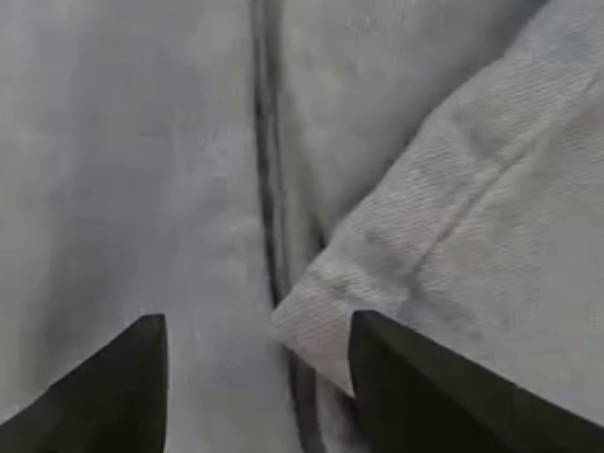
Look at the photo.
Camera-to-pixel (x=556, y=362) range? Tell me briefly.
Roughly 14.7 centimetres.
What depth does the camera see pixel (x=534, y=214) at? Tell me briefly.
Roughly 14.4 centimetres from the viewpoint.
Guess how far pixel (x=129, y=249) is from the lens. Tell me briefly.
Estimated at 12.7 centimetres.
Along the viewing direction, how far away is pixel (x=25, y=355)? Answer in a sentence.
It's roughly 11.9 centimetres from the lens.
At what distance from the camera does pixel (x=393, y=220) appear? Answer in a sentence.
I'd estimate 13.0 centimetres.
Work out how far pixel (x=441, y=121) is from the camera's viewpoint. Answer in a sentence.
It's 13.4 centimetres away.
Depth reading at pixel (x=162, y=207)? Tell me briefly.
12.9 centimetres, roughly.
